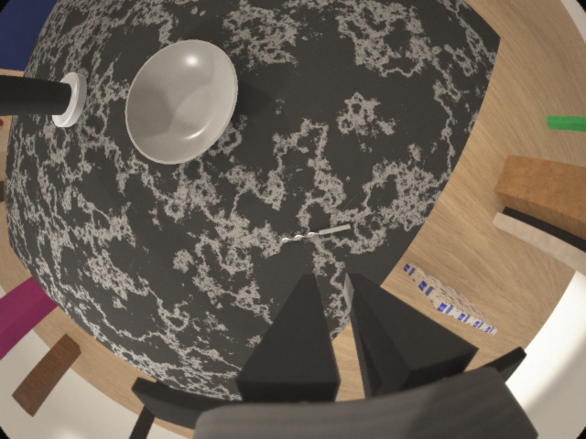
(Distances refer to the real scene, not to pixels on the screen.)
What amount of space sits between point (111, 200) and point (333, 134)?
12.18 inches

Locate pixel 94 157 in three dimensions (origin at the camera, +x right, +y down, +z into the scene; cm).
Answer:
(-28.7, -9.0, 22.4)

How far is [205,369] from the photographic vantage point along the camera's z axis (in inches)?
13.28

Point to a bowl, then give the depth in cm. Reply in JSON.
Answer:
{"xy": [181, 101], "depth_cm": 20.7}

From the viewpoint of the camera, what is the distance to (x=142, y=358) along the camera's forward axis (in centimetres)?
34.1

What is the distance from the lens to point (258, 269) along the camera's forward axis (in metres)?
0.269

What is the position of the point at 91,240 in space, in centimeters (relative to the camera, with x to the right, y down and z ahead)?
(-33.5, 3.6, 26.2)

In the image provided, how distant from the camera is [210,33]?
18.5cm

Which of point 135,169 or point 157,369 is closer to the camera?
point 135,169

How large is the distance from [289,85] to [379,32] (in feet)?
0.441

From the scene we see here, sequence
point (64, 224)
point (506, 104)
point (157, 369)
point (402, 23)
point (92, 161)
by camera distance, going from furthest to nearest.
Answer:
point (506, 104), point (157, 369), point (64, 224), point (92, 161), point (402, 23)

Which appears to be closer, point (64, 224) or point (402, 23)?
point (402, 23)

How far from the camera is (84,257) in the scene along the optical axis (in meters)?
0.271

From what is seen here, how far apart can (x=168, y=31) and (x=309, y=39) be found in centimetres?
18.1

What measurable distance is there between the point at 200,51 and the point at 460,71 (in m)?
0.323

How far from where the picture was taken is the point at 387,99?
21.1cm

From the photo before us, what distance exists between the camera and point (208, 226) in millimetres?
253

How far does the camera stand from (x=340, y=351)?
1313mm
